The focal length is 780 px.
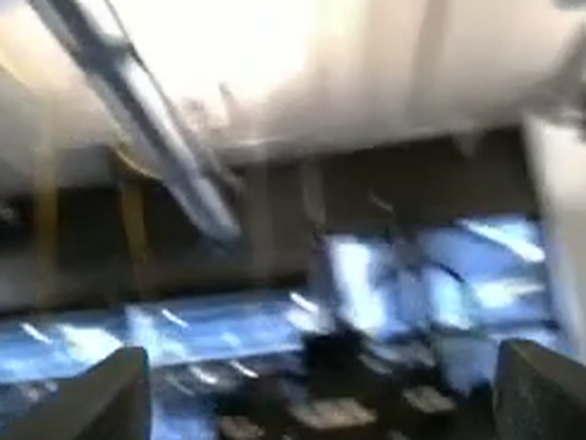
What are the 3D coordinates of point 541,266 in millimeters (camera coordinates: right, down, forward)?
(1551, 296, 4954)

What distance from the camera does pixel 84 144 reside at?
4.528 m

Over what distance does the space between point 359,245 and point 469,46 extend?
1546mm

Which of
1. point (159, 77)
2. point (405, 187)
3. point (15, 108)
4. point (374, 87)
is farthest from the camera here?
point (405, 187)

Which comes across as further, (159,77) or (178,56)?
(178,56)

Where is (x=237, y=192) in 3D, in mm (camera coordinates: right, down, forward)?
(-375, -181, 5170)

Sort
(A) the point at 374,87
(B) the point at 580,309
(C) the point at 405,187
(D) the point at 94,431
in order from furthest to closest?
(C) the point at 405,187 > (B) the point at 580,309 > (A) the point at 374,87 > (D) the point at 94,431

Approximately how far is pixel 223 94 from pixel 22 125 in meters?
1.129

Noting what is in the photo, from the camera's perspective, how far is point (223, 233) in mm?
4907

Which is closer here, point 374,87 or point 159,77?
point 159,77

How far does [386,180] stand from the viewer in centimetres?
514.1

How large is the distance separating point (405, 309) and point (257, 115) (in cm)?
156.5

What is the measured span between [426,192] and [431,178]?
0.335 feet

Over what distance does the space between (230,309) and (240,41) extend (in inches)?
77.66

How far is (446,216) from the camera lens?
5.062 m

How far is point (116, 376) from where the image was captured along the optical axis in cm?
9.1

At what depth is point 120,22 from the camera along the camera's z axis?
2.738m

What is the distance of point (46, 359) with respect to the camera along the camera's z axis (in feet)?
16.173

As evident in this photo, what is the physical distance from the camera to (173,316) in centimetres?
496.6

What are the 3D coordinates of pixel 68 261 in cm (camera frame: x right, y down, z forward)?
(-151.1, 28.1, 510.6)

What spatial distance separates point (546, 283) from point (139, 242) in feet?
8.572

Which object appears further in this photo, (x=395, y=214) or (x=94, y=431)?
(x=395, y=214)

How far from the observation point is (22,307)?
5.034m
